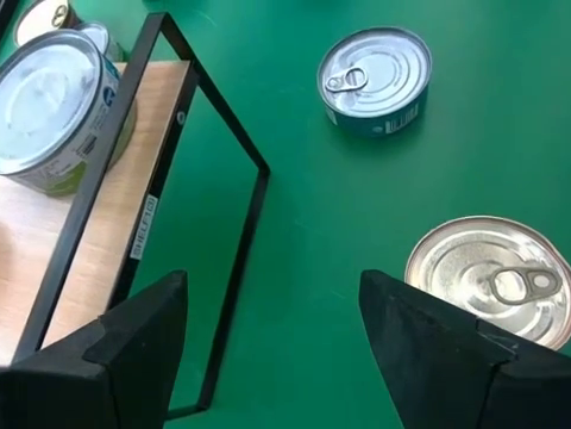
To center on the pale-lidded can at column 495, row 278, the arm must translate right.
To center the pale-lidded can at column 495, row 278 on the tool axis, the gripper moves 5.3 inches to the right and 2.0 inches down.
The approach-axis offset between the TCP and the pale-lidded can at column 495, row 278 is 3.8 inches.
